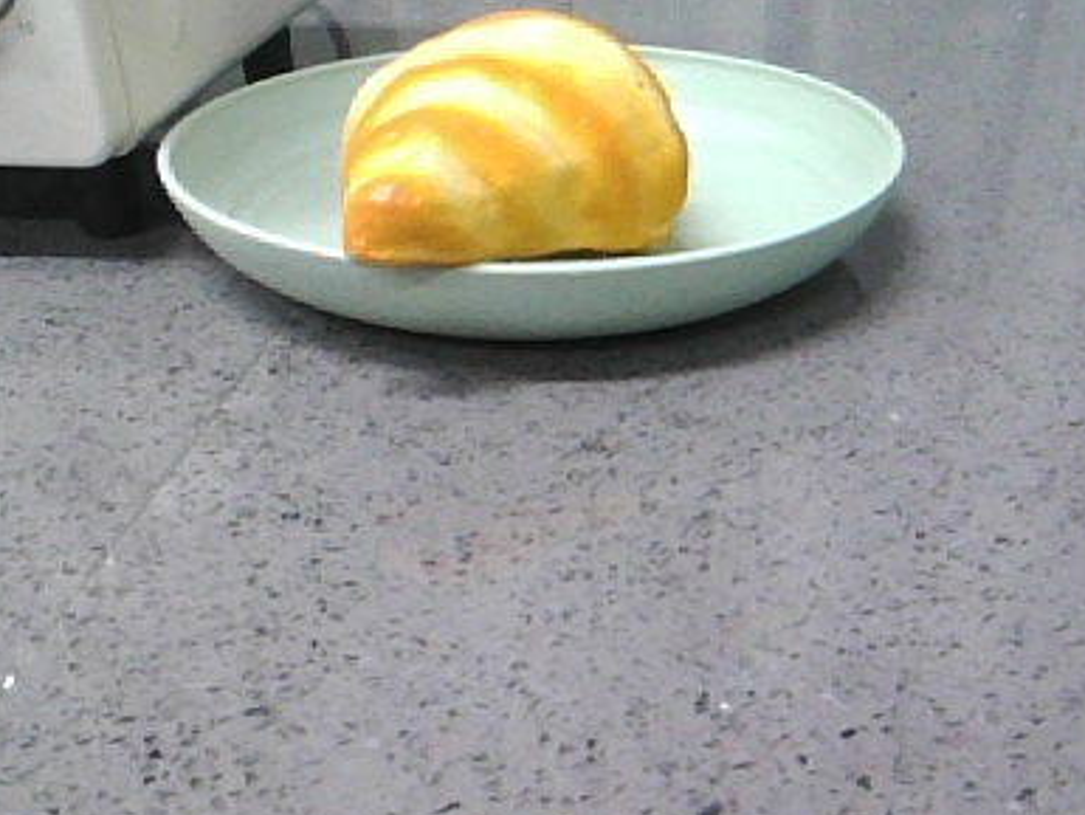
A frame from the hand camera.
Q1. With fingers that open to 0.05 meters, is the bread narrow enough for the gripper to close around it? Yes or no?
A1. no

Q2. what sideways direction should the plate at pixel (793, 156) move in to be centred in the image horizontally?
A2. left

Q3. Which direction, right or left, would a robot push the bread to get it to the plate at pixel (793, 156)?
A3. right

